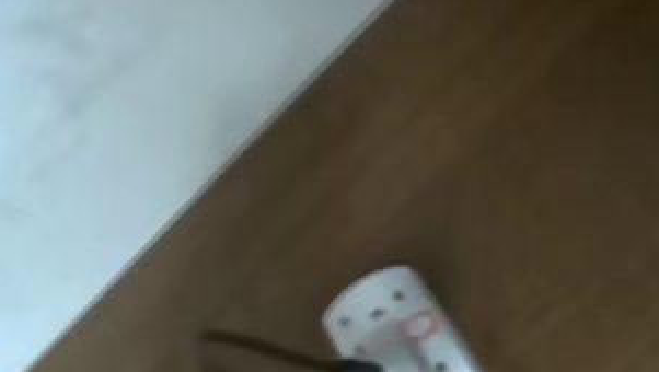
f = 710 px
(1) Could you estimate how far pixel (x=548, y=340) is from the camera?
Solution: 38.6 centimeters
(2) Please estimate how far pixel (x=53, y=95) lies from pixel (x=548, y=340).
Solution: 36.0 centimeters
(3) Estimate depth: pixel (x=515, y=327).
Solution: 40.1 centimeters
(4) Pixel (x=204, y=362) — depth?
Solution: 54.3 centimeters
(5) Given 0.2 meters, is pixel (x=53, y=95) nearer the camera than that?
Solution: no
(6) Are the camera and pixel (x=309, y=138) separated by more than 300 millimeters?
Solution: yes
